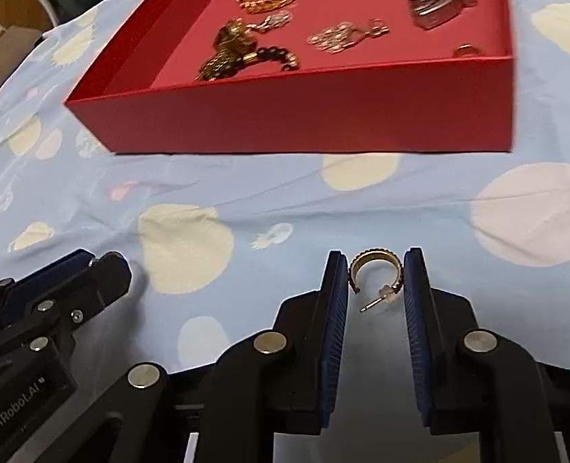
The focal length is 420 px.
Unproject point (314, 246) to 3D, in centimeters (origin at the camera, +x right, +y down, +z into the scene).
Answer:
(1.2, 0.6, 16.4)

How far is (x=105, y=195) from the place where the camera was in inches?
9.45

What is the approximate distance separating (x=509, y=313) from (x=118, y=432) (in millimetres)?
116

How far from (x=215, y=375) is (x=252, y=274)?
0.306ft

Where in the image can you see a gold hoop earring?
(374,267)

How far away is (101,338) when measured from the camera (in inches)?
7.47

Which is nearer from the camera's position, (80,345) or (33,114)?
(80,345)

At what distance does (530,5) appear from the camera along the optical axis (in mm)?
174

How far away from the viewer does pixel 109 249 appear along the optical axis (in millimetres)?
215

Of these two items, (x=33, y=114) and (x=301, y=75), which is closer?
(x=301, y=75)

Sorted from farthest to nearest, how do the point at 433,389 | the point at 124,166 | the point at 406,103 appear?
the point at 124,166 → the point at 406,103 → the point at 433,389

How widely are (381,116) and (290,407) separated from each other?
0.372ft

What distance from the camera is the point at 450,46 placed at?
0.606 ft

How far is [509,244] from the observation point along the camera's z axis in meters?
0.130

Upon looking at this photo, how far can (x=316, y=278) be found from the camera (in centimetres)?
15.8

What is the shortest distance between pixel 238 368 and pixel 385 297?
77 mm

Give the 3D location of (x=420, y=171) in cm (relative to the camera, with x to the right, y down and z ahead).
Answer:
(5.4, -2.3, 15.9)

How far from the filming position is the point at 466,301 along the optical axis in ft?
0.304
